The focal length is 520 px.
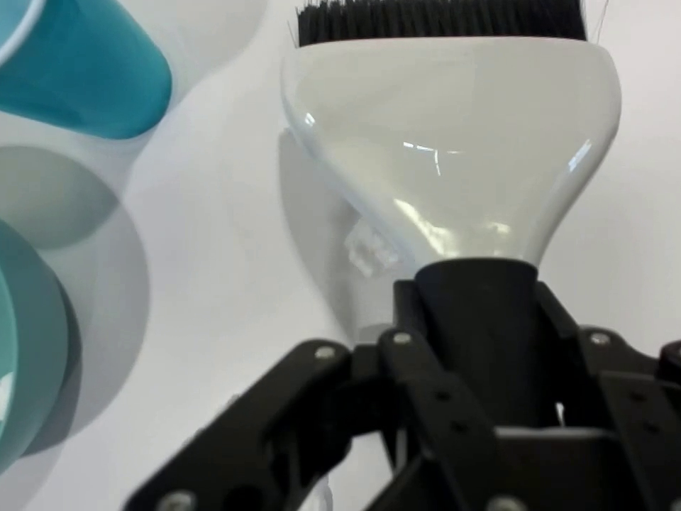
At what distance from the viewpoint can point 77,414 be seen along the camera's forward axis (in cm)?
30.3

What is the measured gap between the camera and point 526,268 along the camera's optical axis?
146 mm

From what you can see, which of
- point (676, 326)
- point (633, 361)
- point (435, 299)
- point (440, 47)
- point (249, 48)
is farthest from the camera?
point (249, 48)

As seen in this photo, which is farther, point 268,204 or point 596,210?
point 268,204

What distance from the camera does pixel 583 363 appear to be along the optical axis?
11.1cm

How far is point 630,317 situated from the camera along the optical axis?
0.26m

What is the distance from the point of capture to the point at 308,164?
0.29 m

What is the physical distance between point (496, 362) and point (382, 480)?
0.18m

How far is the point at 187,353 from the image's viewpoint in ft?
0.97

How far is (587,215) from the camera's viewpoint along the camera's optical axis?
0.27m

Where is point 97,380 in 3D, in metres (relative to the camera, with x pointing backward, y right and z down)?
(-0.302, -0.136, 0.071)

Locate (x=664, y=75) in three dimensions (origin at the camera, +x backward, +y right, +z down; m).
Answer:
(-0.263, 0.170, -0.094)

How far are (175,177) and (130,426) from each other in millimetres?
142

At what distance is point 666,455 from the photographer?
0.252ft

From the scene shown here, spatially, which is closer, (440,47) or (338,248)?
(440,47)

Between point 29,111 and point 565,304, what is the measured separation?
0.27 metres

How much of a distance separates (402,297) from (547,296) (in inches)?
1.67
